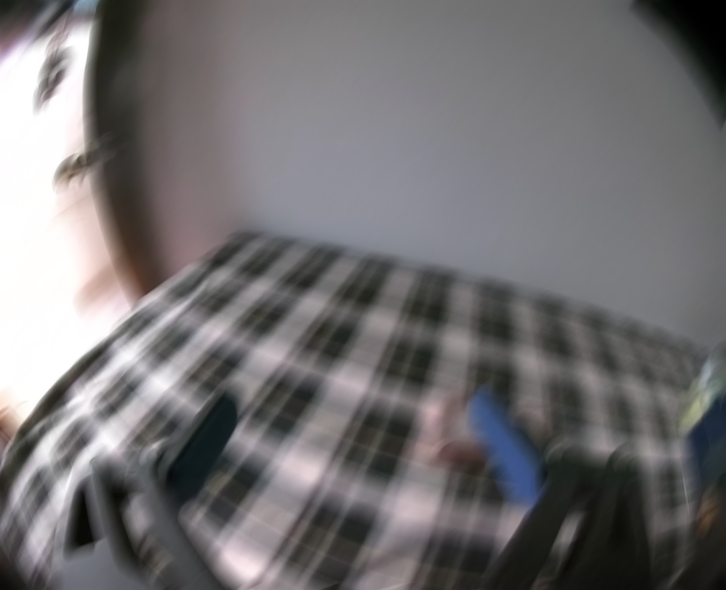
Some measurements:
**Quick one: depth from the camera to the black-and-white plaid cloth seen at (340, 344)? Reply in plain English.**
Roughly 21.2 centimeters.

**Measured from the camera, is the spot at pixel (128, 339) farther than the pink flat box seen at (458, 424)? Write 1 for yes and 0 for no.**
1

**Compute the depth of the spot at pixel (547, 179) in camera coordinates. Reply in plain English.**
That's 20.0 centimeters.

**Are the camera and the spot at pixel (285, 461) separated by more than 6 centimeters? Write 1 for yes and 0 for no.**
1

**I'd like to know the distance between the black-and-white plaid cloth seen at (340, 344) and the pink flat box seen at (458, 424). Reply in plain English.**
It's about 10.6 centimeters.

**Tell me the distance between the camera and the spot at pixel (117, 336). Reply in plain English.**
The depth is 21.3 centimeters.

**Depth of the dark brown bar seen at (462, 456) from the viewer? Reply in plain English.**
Its depth is about 13.0 centimeters.

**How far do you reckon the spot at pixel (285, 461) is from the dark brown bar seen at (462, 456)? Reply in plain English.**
The distance is about 10.0 centimeters.

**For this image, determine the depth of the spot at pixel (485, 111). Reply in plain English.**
Its depth is about 18.9 centimeters.

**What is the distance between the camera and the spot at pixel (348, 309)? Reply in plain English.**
Approximately 24.4 centimeters.

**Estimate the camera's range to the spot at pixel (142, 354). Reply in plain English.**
Around 19.8 centimeters.

